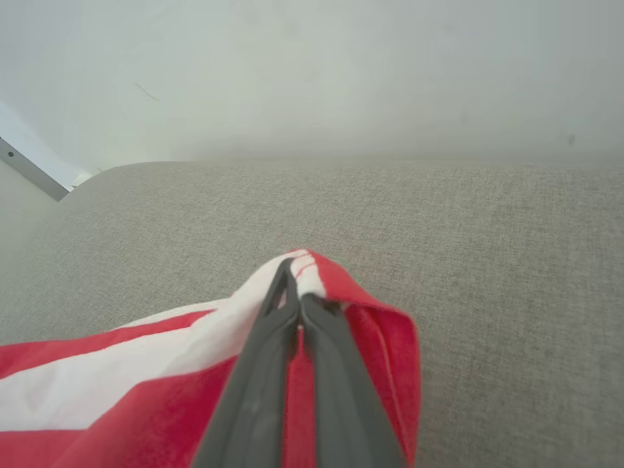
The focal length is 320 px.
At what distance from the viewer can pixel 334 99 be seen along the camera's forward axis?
331 millimetres

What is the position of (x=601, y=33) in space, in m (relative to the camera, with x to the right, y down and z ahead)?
(0.182, -0.126, 0.201)

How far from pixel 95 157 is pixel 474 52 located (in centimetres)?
75.9

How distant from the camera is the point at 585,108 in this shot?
23.6 centimetres

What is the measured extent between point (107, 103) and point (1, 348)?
1.504ft

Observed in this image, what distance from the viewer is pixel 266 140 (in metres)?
0.42

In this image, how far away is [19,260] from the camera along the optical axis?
0.24 m

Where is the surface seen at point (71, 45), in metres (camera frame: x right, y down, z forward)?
(-0.328, -0.257, 0.445)

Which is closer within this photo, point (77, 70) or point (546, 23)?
point (546, 23)

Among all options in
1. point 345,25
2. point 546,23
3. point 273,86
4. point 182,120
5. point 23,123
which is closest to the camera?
point 546,23

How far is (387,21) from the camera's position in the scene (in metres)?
0.26

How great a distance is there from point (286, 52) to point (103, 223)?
22.2cm

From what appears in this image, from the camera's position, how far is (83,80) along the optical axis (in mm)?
496

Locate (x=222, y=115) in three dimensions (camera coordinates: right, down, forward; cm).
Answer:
(-11.4, -15.1, 42.2)

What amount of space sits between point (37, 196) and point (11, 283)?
717 mm

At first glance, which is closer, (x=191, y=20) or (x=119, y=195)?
(x=119, y=195)

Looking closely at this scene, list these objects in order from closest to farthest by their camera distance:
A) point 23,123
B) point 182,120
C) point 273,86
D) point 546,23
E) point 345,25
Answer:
point 546,23 → point 345,25 → point 273,86 → point 182,120 → point 23,123

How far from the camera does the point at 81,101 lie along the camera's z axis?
549 millimetres

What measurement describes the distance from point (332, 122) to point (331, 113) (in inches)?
0.43

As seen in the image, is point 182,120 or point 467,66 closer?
point 467,66

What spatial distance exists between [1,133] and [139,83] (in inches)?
19.69

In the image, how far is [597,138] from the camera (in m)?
0.25

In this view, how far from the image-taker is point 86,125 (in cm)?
61.2
